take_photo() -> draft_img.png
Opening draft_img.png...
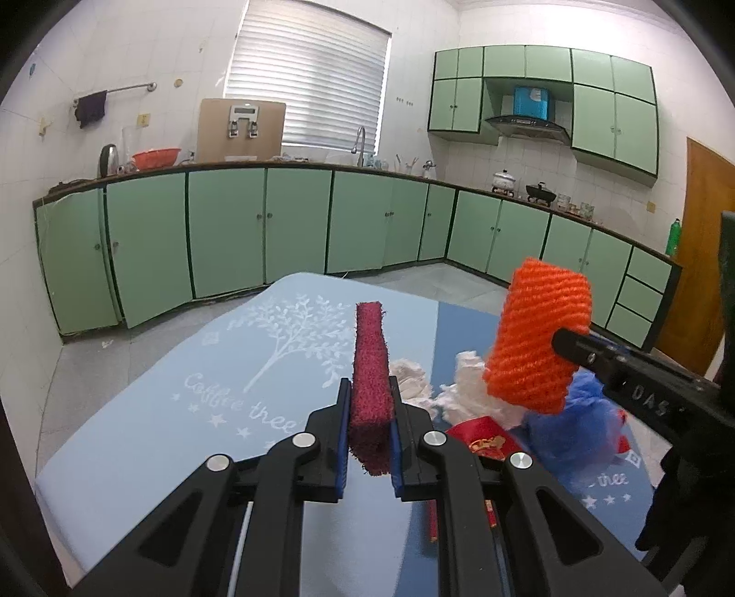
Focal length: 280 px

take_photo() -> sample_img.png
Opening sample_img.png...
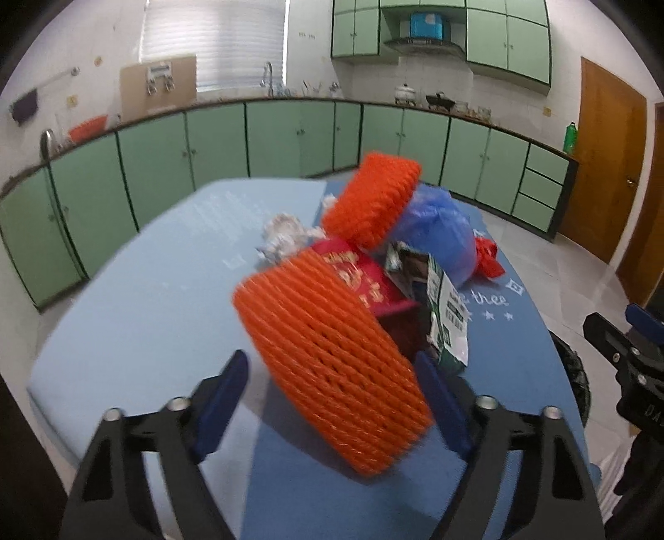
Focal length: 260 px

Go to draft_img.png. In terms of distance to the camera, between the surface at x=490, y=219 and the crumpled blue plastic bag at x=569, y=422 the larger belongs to the surface at x=490, y=219.
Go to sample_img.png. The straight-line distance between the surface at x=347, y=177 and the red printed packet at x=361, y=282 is 224.9 centimeters.
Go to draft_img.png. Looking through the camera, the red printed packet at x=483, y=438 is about 17.3 centimeters away.
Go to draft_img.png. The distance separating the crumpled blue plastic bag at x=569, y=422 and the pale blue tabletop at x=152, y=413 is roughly 35.8 centimeters.
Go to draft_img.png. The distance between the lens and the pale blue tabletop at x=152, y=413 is 18.9 centimeters.
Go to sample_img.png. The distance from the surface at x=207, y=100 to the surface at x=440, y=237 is 184.3 centimeters.
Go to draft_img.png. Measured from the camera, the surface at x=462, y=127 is 213.5 centimeters away.
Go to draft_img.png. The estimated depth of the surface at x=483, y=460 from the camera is 7.0 centimeters.
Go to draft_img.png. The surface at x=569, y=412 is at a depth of 17.1 centimeters.
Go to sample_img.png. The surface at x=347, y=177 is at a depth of 221.6 centimeters.
